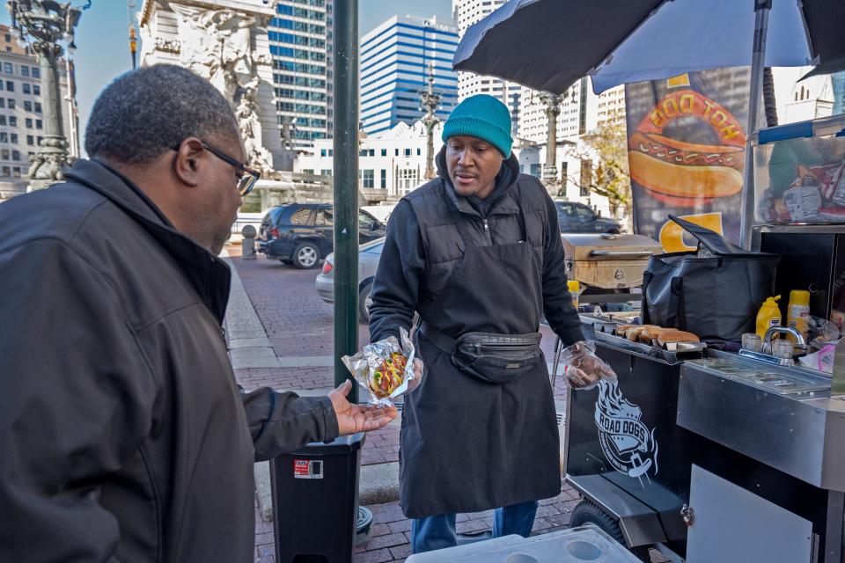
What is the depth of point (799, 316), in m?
2.662
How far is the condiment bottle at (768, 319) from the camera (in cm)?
264.3
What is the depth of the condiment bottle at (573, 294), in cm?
486.5
